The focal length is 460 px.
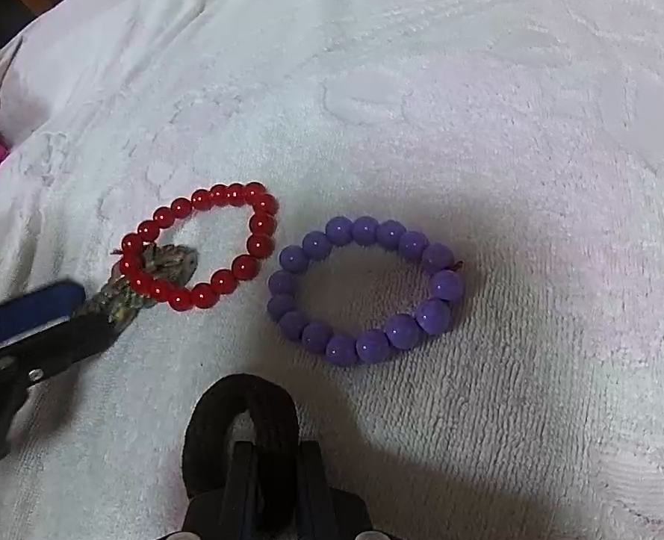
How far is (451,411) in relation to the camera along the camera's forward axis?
0.369 feet

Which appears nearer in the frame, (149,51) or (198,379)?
(198,379)

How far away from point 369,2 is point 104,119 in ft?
0.724

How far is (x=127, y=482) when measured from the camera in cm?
13.6

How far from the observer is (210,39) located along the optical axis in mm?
332

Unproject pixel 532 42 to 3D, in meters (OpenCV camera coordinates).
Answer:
(0.095, -0.106, 0.178)

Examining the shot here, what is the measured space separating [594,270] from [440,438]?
66 millimetres

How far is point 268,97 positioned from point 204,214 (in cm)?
7.4

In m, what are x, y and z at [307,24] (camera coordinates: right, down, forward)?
(-0.011, -0.160, 0.267)

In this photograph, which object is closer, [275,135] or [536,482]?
[536,482]

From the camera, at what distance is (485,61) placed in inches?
7.08

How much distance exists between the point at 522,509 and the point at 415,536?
0.027 meters

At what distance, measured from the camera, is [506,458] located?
0.101 m

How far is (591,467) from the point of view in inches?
3.61

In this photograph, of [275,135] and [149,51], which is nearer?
[275,135]

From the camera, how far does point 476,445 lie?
106 mm

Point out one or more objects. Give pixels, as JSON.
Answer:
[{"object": "black hair tie", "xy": [243, 414]}]

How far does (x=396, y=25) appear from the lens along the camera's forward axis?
0.731 feet
